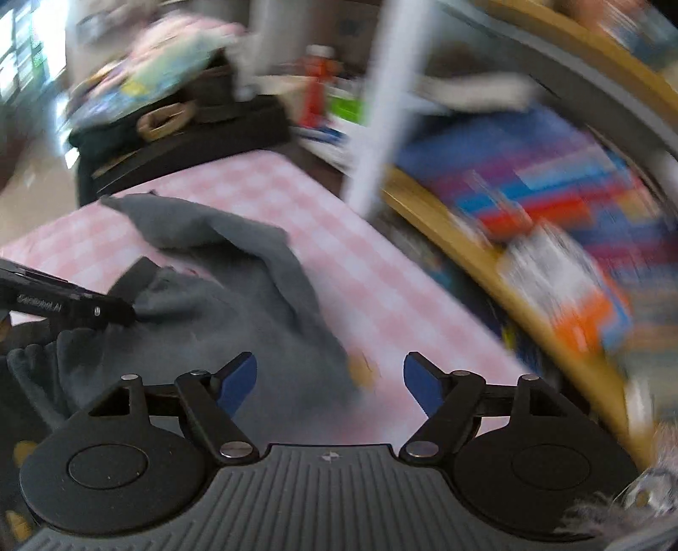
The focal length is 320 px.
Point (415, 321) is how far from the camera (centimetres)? 31.2 centimetres
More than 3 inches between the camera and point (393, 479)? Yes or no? no
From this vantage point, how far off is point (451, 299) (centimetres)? 34.1 centimetres
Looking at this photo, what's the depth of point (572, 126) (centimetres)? 23.1 centimetres
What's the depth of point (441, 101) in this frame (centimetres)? 29.2 centimetres
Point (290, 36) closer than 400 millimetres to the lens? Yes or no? no
